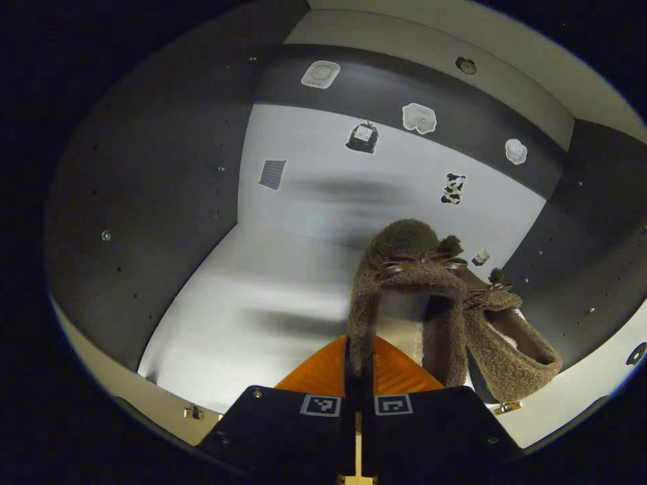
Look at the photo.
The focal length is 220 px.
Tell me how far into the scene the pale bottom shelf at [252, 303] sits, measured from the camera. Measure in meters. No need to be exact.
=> 0.22 m
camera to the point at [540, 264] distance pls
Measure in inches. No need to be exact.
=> 9 in
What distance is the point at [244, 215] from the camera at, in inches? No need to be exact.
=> 13 in
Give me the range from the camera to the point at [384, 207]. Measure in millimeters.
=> 296 mm
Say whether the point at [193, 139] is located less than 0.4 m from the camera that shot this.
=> yes
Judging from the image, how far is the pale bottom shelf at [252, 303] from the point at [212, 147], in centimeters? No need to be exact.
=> 20 cm
